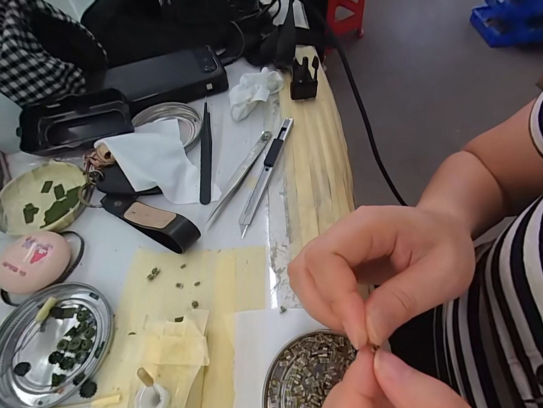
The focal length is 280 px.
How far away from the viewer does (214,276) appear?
226 millimetres

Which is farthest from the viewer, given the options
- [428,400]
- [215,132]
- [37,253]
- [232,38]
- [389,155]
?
[389,155]

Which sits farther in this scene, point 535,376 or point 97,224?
point 97,224

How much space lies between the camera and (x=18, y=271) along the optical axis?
22.9 cm

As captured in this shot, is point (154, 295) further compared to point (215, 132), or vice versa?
point (215, 132)

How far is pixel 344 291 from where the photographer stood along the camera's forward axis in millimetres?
130

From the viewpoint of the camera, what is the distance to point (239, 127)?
0.32 metres

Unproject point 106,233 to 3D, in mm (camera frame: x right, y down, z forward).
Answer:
(-145, 25, 249)

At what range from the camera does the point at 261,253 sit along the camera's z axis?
23.4 centimetres

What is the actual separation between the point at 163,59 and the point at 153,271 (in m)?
0.26

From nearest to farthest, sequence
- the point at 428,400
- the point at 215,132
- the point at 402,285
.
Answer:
1. the point at 428,400
2. the point at 402,285
3. the point at 215,132

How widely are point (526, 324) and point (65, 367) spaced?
1.000 feet

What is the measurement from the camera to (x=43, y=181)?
280mm

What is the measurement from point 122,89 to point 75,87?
62mm

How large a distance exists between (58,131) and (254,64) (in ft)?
0.79

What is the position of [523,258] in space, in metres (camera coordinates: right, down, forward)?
(0.168, 0.036, 0.190)

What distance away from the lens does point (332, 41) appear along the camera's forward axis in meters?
0.41

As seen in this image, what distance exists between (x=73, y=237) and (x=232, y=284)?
14.7 cm

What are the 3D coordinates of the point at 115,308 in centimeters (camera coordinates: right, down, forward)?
(-11.7, 7.8, 21.5)

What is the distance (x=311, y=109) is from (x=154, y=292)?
241mm

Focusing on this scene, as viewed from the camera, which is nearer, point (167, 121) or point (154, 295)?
point (154, 295)

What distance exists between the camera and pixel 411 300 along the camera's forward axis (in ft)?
0.45

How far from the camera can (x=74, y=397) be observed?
0.18 meters
